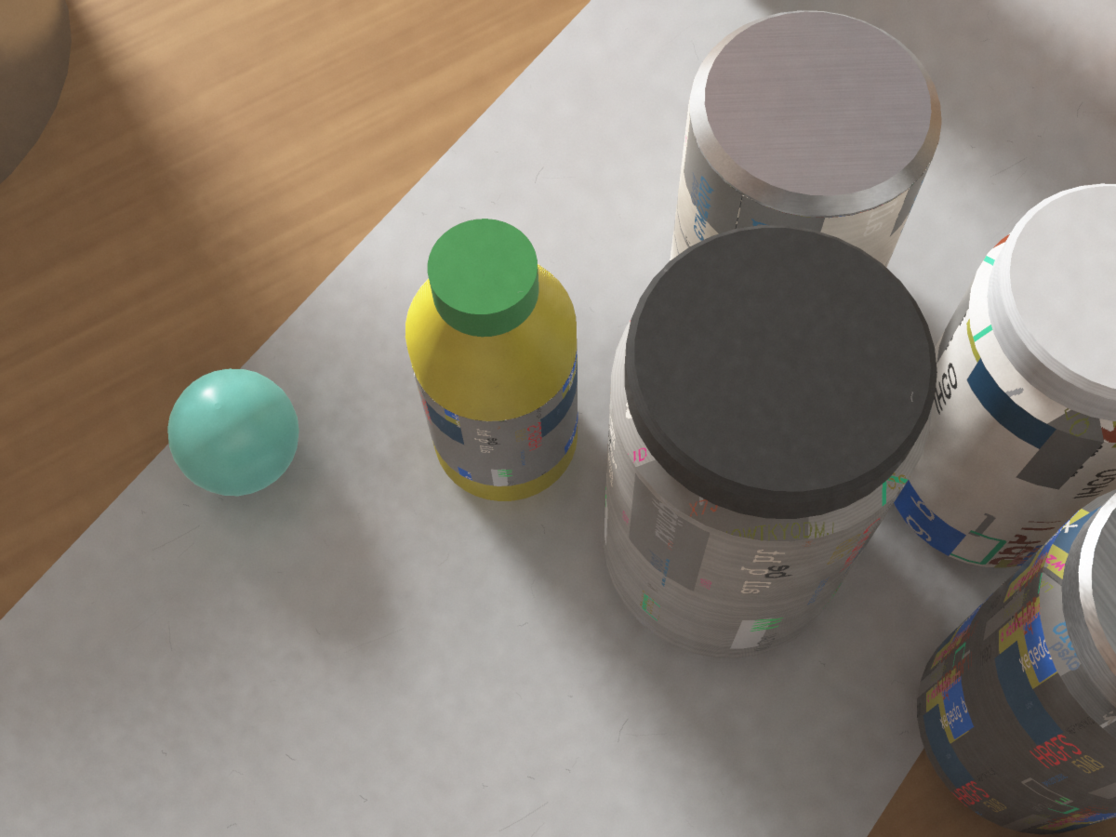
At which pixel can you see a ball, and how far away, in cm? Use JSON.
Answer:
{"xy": [232, 431], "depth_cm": 41.5}

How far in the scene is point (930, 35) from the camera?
0.524m

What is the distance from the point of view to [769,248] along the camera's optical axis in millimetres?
318

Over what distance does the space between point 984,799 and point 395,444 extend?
0.223 m

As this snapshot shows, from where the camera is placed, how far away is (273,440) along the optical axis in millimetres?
422

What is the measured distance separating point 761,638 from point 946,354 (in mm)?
102

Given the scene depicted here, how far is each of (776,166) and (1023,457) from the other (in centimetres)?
10.6

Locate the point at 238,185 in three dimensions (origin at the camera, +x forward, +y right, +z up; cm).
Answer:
(50.2, -12.4, 9.1)

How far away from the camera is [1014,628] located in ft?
1.042

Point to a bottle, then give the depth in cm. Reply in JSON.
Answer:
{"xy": [495, 362], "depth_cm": 36.4}

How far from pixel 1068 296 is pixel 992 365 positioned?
2.6 cm

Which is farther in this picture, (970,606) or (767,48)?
(970,606)

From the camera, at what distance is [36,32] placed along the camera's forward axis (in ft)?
1.625

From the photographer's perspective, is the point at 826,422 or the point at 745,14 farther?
the point at 745,14

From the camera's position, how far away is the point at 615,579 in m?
0.419

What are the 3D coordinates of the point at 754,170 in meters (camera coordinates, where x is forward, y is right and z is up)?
(0.369, 0.056, 0.071)

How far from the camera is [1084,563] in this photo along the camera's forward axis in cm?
28.4

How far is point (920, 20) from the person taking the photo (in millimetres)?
528

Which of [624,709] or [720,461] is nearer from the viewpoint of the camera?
[720,461]
